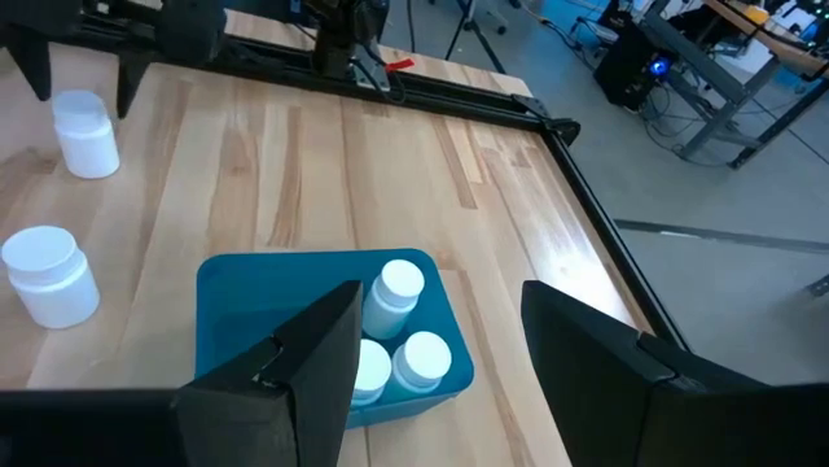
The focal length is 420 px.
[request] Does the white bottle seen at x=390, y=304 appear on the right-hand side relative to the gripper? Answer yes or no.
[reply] no
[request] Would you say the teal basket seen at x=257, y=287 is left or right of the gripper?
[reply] left
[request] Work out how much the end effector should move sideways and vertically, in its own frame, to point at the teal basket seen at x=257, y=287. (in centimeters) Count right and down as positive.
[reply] [-13.5, 10.3]
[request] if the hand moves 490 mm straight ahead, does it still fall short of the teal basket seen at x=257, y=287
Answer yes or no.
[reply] no
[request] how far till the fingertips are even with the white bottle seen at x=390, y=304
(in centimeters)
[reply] 19.7
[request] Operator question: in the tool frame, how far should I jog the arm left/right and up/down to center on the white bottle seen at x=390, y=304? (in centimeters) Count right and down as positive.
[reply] [-2.9, 11.5]
